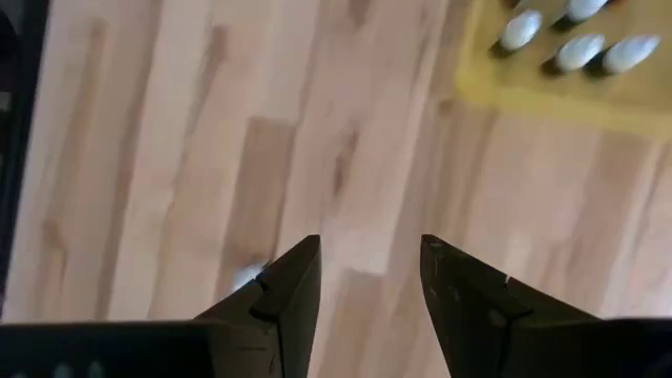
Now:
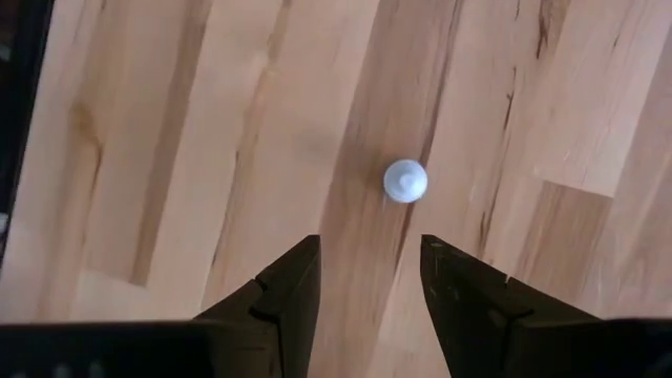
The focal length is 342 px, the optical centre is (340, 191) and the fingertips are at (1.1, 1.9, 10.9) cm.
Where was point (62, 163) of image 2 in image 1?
[38, 262]
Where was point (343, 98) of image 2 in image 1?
[223, 216]
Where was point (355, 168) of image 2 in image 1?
[233, 258]
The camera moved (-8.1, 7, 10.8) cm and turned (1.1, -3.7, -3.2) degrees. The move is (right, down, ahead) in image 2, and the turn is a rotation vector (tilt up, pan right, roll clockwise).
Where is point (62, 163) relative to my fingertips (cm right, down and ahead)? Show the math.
In image 1: (38, 262)
Lens distortion: small
Without the rotation = (38, 262) rotated by (-1.1, 3.7, 3.2) degrees = (71, 249)
Parallax in y = 249 - 163 = 86 px
Pixels from centre = 249 - 191 = 58 px
Depth = (focal length · move down - pixels from centre · move ahead) / parallax = (342 · 7 - 58 · 10.8) / 86 = (2394 - 626.4) / 86 = 1767.6 / 86 = 20.6 cm
Right of the camera ≈ -17.0 cm
Down from the camera ≈ -1.7 cm
From the fingertips = (right, down, depth) - fingertips = (-17.0, -1.7, 20.6) - (1.1, 1.9, 10.9) = (-18.1, -3.6, 9.7) cm
Between the fingers? no
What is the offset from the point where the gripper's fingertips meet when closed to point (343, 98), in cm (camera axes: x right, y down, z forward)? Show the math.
In image 1: (223, 216)
Lens distortion: small
Without the rotation = (223, 216) rotated by (-1.1, 3.7, 3.2) degrees = (246, 216)
Parallax in y = 216 - 98 = 118 px
Pixels from centre = 216 - 191 = 25 px
Depth = (focal length · move down - pixels from centre · move ahead) / parallax = (342 · 7 - 25 · 10.8) / 118 = (2394 - 270) / 118 = 2124 / 118 = 18.0 cm
Right of the camera = (x - centre x) · depth / focal length = (343 - 340) · 18.0 / 342 = 0.2 cm
Down from the camera = (y - centre y) · depth / focal length = (98 - 191) · 18.0 / 342 = -4.9 cm
From the fingertips = (right, down, depth) - fingertips = (0.2, -4.9, 18.0) - (1.1, 1.9, 10.9) = (-0.9, -6.8, 7.1) cm
Between the fingers? no
